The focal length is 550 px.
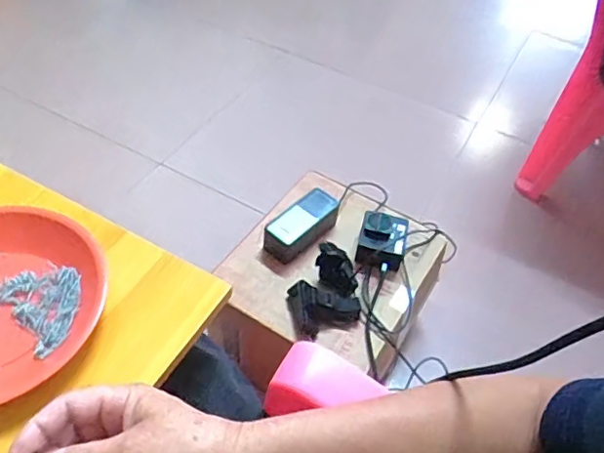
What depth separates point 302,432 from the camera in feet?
1.19

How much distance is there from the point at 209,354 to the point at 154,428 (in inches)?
7.50

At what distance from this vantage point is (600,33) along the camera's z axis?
3.433 feet

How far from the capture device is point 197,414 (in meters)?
0.36

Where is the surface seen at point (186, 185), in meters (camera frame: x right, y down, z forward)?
(-0.274, -0.097, 1.311)

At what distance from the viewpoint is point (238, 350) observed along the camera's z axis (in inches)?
33.68

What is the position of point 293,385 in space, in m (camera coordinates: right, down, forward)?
(-0.007, 0.129, 0.447)

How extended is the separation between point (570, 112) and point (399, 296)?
2.394ft

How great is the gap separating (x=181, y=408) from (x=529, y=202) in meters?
1.22

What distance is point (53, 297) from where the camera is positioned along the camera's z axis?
473mm

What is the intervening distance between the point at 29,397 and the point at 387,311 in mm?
511

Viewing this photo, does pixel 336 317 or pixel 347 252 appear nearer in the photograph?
pixel 336 317

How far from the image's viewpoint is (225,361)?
543mm

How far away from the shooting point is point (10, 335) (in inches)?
17.79

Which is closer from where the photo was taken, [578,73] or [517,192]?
[578,73]

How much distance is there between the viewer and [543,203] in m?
1.42

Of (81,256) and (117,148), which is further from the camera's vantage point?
(117,148)

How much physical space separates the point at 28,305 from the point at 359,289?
47.1 centimetres

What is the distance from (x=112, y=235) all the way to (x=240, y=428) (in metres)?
0.25

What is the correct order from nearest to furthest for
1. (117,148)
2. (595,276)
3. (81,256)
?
(81,256)
(117,148)
(595,276)

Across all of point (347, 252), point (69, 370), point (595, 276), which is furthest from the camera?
point (595, 276)

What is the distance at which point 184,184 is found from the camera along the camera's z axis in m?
1.31

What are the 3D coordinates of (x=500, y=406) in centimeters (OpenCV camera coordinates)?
(13.9, 12.7, 38.7)
